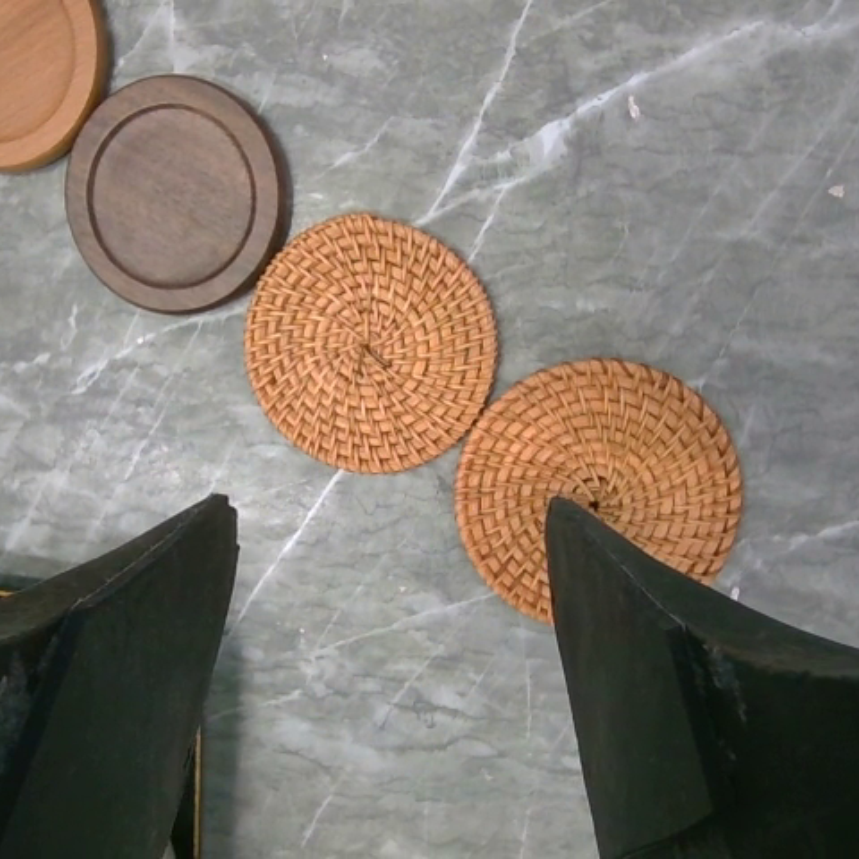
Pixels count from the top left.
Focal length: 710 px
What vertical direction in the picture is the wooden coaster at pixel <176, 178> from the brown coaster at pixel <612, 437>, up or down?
Up
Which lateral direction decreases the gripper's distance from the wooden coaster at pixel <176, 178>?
Left
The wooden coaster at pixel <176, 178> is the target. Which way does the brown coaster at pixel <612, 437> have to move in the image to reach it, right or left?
Left
